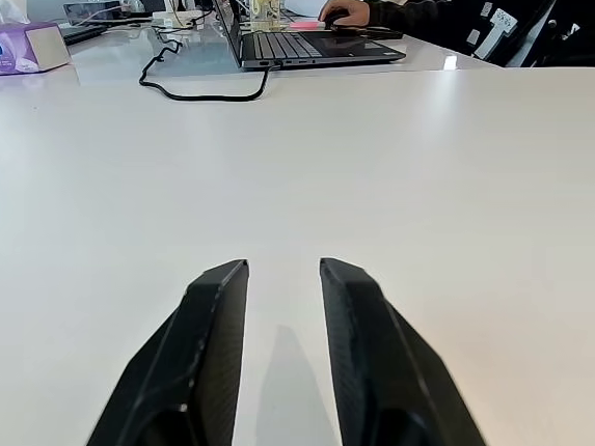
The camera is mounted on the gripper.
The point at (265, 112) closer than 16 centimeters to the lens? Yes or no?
no

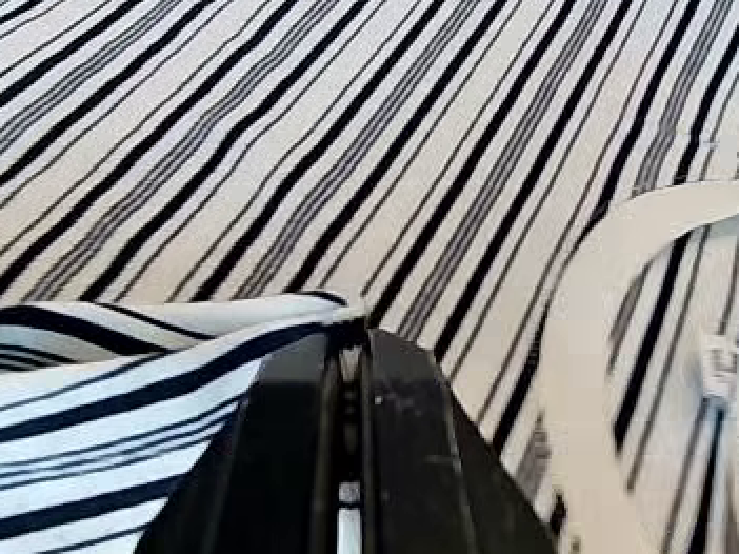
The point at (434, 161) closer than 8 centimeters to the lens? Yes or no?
no

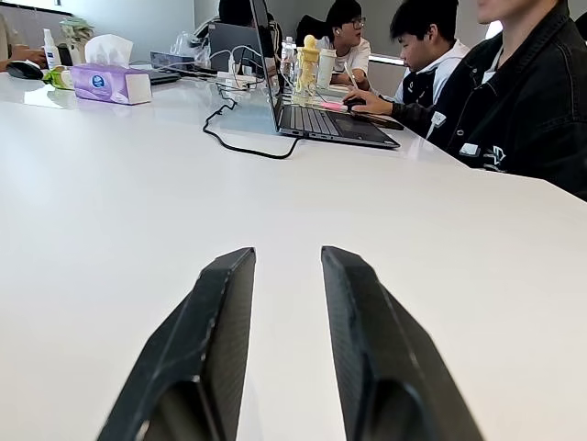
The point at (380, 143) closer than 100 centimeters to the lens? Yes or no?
yes

